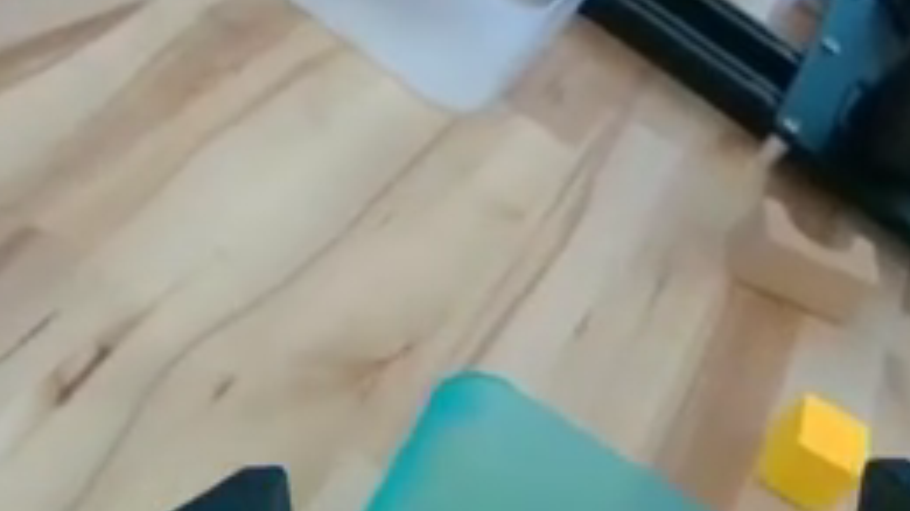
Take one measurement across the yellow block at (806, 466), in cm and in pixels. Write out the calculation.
Actual size ≈ 4.1 cm
Opposite edges: (789, 502), (836, 408)
Apparent size = √((836 - 789)² + (502 - 408)²) = 105 px
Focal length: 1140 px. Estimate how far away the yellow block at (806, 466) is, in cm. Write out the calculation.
Depth = focal length · actual size / apparent size = 1140 · 4.1 / 105 = 44.5 cm
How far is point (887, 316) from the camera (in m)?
0.56
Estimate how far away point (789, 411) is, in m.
0.46
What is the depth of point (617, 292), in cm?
48.4
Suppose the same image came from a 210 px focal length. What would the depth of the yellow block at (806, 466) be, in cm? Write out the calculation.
Depth = focal length · actual size / apparent size = 210 · 4.1 / 105 = 8.2 cm
